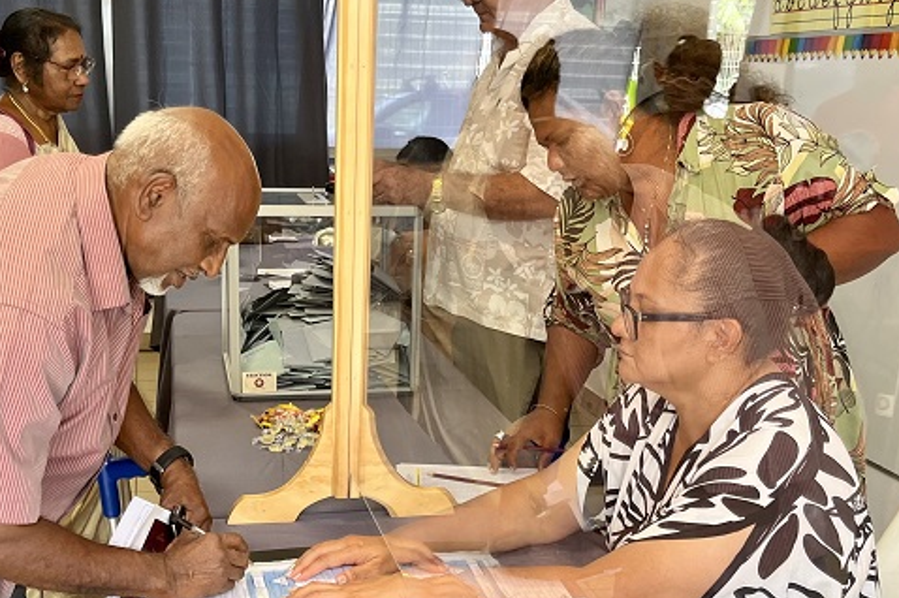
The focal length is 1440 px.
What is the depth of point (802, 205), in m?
1.701
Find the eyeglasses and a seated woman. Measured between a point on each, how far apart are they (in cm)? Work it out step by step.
Eyeglasses: at (655, 316), depth ≈ 181.0 cm
Seated woman: at (691, 503), depth ≈ 195.2 cm
Offset across the image ≈ 25.6 cm
Depth offset = 195.2 - 181.0 = 14.2 cm
Straight-line distance = √(offset across the image² + depth offset²) = √(25.6² + 14.2²) = 29.3 cm
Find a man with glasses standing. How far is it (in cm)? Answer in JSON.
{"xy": [491, 181], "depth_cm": 247.3}
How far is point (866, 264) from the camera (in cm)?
176.6
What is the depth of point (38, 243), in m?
2.083
